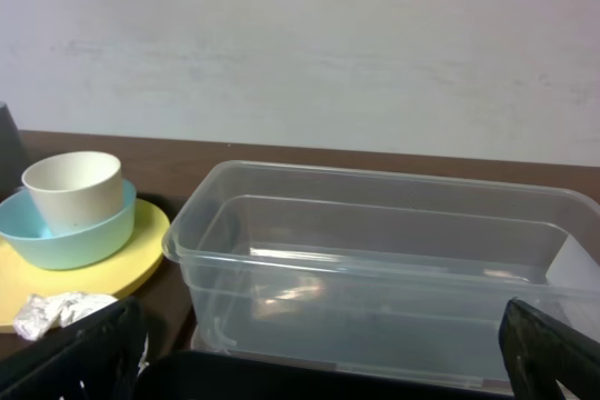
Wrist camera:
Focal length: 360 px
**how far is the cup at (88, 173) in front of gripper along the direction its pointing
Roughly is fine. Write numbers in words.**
Two hundred forty-six millimetres

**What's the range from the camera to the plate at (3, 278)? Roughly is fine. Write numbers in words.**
Three hundred sixteen millimetres

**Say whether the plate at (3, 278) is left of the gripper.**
Yes

